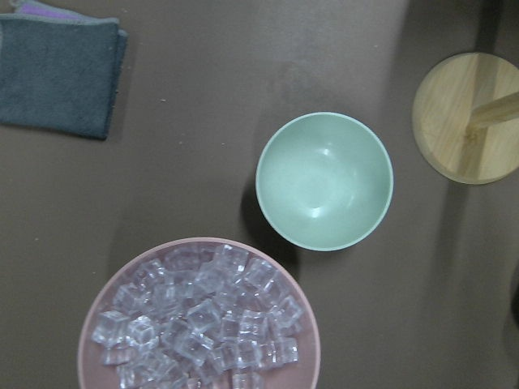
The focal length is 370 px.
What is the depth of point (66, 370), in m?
0.39
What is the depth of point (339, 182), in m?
0.41
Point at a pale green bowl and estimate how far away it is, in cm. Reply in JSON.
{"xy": [324, 181], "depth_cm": 41.0}
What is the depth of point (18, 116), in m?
0.39
